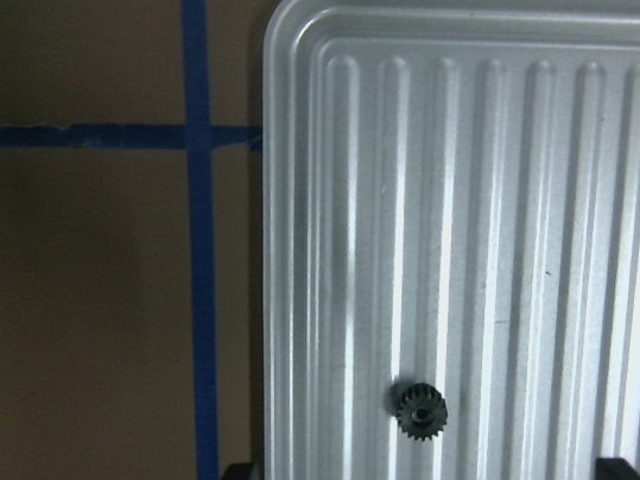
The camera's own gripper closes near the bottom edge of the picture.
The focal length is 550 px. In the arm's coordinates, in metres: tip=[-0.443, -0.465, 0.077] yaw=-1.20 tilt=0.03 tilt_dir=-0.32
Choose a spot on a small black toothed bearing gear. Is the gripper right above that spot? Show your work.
Small black toothed bearing gear: pixel (420, 411)
Going straight down, the gripper lands at: (407, 395)
Error right in the image: about 0.006 m
Error up in the image: about -0.008 m
Image right, in the arm's axes = (cos(yaw), sin(yaw)) = (cos(-1.20), sin(-1.20)) = (0.362, -0.932)
Image up, in the arm's axes = (-sin(yaw), cos(yaw)) = (0.932, 0.362)
Move = error right * image right + error up * image up = 0.006 * (0.362, -0.932) + (-0.008) * (0.932, 0.362) = (-0.005, -0.008) m
Goal = tip + move = (-0.443, -0.465) + (-0.005, -0.008) = (-0.448, -0.473) m
Distance to move = sqrt((-0.005)^2 + (-0.008)^2) = 0.009 m
Lined up (within 0.02 m)? 0.009 < 0.02, so yes
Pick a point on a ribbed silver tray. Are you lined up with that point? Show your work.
Ribbed silver tray: pixel (513, 188)
Going straight down, the gripper lands at: (407, 395)
Error right in the image: about 0.046 m
Error up in the image: about 0.086 m
Image right, in the arm's axes = (cos(yaw), sin(yaw)) = (cos(-1.20), sin(-1.20)) = (0.362, -0.932)
Image up, in the arm's axes = (-sin(yaw), cos(yaw)) = (0.932, 0.362)
Move = error right * image right + error up * image up = 0.046 * (0.362, -0.932) + 0.086 * (0.932, 0.362) = (0.097, -0.012) m
Goal = tip + move = (-0.443, -0.465) + (0.097, -0.012) = (-0.346, -0.477) m
Distance to move = sqrt(0.097^2 + (-0.012)^2) = 0.098 m
Lined up (within 0.02 m)? 0.098 >= 0.02, so no
